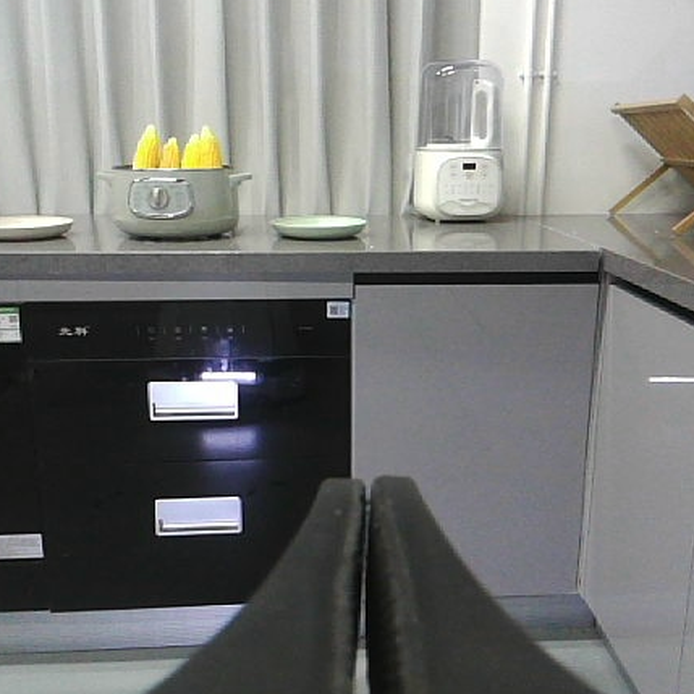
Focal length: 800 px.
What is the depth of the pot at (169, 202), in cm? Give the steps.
True span ≈ 23.9 cm
Edges: (108, 202), (236, 204)
Span in the image = √((236 - 108)² + (204 - 202)²) = 128 px
Depth = focal length · true span / span in the image = 800 · 23.9 / 128 = 149.4 cm
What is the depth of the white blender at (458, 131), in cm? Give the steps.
True span ≈ 35.9 cm
Edges: (458, 62), (458, 219)
Span in the image = 219 - 62 = 157 px
Depth = focal length · true span / span in the image = 800 · 35.9 / 157 = 182.9 cm
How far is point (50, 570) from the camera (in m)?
1.564
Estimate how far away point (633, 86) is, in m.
2.000
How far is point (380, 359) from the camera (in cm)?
149.0
